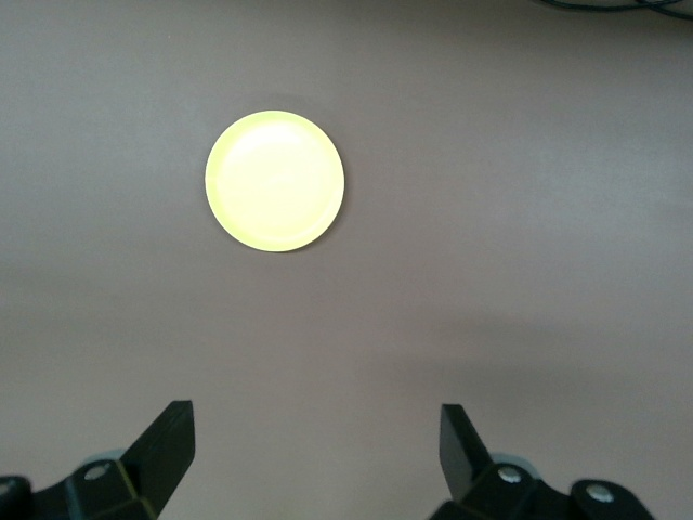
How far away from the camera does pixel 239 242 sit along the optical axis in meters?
0.583

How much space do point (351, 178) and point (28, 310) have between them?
19.57 inches

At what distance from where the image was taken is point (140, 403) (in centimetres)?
60.6

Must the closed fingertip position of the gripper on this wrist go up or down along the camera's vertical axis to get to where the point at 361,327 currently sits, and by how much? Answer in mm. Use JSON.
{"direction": "down", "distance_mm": 34}

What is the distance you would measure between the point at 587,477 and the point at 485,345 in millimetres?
257

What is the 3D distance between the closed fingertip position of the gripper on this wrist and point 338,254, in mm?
428

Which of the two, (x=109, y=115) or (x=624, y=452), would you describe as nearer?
(x=109, y=115)

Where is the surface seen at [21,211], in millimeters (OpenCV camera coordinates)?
(-457, -70, 578)

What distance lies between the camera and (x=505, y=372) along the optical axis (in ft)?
1.981

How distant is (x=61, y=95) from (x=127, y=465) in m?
0.620

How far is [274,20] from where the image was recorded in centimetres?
55.1

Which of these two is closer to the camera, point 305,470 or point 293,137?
point 293,137

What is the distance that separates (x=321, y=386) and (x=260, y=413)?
0.098 meters

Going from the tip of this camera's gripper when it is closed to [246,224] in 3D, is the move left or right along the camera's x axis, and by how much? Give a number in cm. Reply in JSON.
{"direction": "left", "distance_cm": 13.1}

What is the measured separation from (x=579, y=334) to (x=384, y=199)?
1.119 ft

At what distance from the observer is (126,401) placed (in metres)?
0.606

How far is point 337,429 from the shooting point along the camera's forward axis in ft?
2.006

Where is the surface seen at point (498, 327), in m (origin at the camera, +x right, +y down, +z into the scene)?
(0.213, 0.094, 0.597)

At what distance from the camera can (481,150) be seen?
22.50 inches

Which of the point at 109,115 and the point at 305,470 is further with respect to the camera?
the point at 305,470

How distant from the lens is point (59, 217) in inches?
22.75

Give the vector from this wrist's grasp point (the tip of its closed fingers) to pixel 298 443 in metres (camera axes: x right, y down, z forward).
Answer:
(-0.064, 0.208, 0.450)

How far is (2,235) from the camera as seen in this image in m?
0.582

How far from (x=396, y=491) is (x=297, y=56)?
635mm

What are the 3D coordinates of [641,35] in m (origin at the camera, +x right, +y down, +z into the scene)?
(0.390, -0.302, 0.555)
